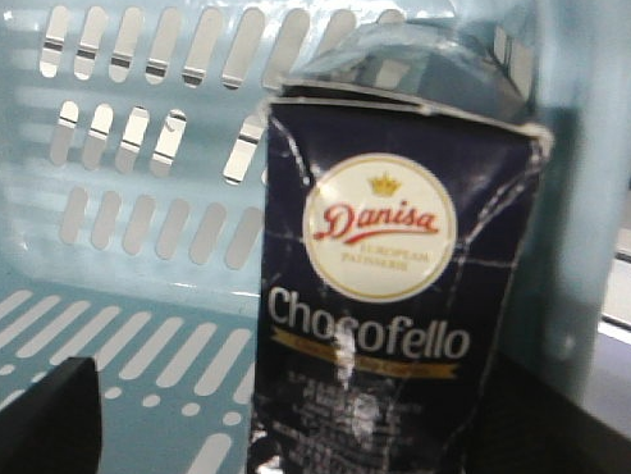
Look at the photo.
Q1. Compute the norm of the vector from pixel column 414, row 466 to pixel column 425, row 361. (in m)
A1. 0.020 meters.

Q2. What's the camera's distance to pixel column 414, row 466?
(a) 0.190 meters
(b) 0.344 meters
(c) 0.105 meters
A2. c

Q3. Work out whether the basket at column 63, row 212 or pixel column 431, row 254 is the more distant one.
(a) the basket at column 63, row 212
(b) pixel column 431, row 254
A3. a

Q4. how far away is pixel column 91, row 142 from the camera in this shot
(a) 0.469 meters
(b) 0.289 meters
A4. b

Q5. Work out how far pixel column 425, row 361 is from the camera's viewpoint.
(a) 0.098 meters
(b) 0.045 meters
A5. a

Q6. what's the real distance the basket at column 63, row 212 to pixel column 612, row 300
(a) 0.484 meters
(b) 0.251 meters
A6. b

